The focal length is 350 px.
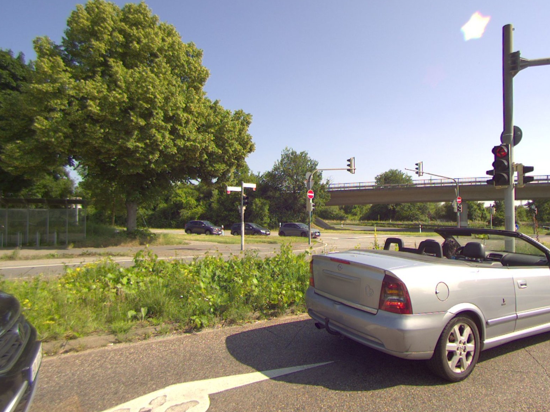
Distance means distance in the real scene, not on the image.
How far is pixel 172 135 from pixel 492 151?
15.6 metres

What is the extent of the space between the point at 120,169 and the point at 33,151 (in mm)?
4620

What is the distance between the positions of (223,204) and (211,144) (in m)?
32.7

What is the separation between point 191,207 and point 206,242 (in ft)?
115

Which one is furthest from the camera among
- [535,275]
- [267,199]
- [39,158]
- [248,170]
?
[248,170]

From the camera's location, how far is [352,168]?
26602mm

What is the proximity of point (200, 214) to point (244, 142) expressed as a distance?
1319 inches

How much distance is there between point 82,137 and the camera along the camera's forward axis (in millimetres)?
18413

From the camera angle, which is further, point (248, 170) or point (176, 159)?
point (248, 170)

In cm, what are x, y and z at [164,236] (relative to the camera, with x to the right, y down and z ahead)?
(-702, 188, 2237)

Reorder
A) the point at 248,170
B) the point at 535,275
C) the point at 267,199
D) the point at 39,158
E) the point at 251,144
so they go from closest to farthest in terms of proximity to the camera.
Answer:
the point at 535,275 → the point at 39,158 → the point at 251,144 → the point at 267,199 → the point at 248,170

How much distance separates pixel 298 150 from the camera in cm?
5263

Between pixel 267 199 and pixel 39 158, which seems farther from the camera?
pixel 267 199

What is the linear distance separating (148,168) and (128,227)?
3827 millimetres

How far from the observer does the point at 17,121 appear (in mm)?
20194

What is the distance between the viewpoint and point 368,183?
184ft

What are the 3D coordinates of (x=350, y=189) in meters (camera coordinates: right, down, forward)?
(12.25, -2.62, 55.43)

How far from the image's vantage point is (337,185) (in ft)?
189

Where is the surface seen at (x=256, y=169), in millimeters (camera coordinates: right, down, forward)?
(-2805, -5586, 55205)

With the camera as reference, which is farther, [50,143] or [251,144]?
[251,144]

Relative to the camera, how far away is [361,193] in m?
58.4

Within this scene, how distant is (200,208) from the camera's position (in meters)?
54.2

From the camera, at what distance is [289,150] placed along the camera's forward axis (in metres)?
51.2
